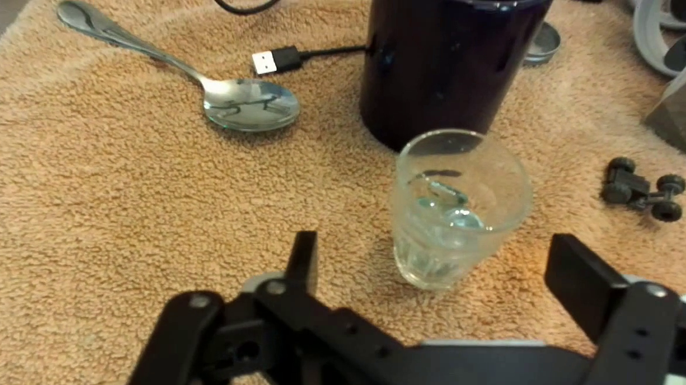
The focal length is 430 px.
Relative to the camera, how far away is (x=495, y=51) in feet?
0.61

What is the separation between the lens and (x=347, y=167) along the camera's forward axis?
23.4cm

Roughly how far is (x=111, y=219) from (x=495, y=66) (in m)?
0.20

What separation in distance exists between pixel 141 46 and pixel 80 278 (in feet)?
0.52

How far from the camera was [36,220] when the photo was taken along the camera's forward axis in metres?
0.20

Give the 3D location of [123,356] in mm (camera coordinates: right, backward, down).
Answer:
(-88, -173, 66)

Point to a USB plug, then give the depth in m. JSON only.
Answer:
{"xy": [282, 59], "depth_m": 0.273}

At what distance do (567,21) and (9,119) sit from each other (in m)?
0.38

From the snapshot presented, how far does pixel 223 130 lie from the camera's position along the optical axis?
0.806 ft

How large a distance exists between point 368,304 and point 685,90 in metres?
0.23

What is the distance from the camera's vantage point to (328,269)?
0.20 metres

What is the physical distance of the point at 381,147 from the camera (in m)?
0.25

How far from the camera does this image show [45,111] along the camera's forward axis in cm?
24.2

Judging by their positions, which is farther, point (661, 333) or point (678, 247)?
point (678, 247)

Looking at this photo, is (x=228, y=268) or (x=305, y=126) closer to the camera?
(x=228, y=268)

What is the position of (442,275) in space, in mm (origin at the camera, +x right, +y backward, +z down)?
(42, -182, 36)

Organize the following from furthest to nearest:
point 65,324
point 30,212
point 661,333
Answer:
1. point 30,212
2. point 65,324
3. point 661,333

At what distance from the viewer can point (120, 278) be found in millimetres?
192
